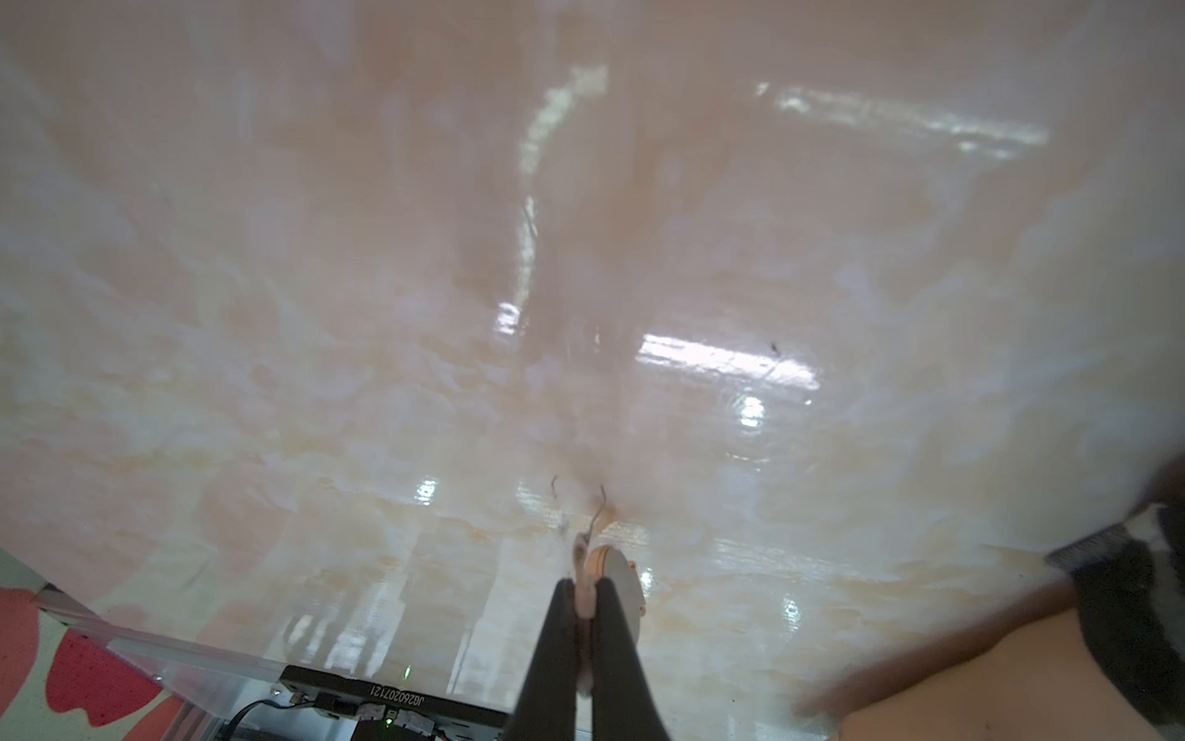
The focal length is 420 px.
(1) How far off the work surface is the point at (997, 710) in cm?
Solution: 2.5 centimeters.
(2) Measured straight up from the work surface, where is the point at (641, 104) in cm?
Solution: 0.0 centimeters.
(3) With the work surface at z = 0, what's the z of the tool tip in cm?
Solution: 4.3 centimeters.
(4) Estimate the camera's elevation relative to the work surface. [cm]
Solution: 8.5 centimeters.
